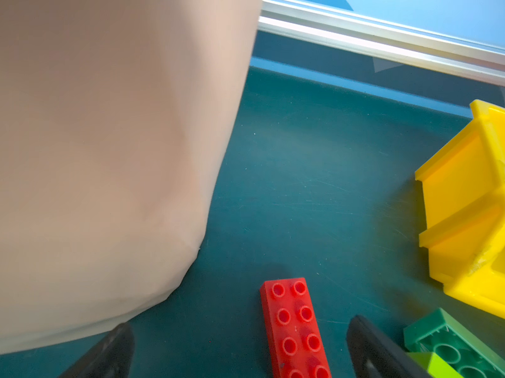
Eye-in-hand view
If a rail moved the gripper sideways until it reached the dark green brick @ 449,343, would it carry the gripper left or right in the camera image?
(A) left (B) right
(B) right
Which direction, right or left, must x grow across the image so that the long red brick @ 294,327 gets a smaller x than the dark green brick @ 449,343?
(A) left (B) right
(B) right
If the robot shifts sideways to the camera's left, does it go away from or toward the yellow bin @ 489,213?
(A) away from (B) toward
(A) away from
